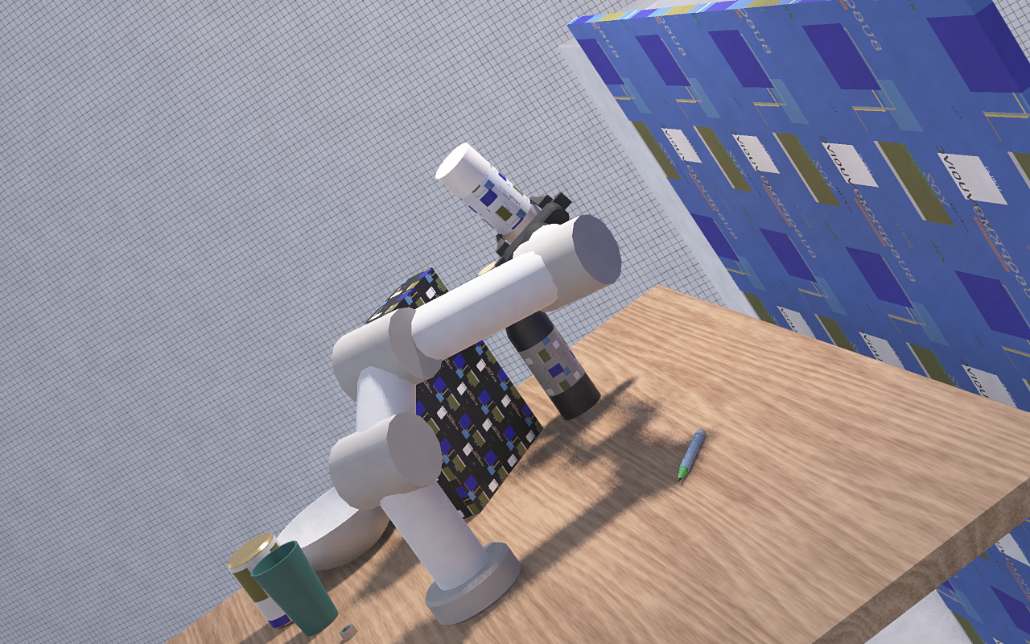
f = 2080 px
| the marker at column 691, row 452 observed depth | 2.37 m. |
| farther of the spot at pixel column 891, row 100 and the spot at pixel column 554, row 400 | The spot at pixel column 554, row 400. |
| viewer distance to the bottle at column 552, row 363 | 2.76 m. |
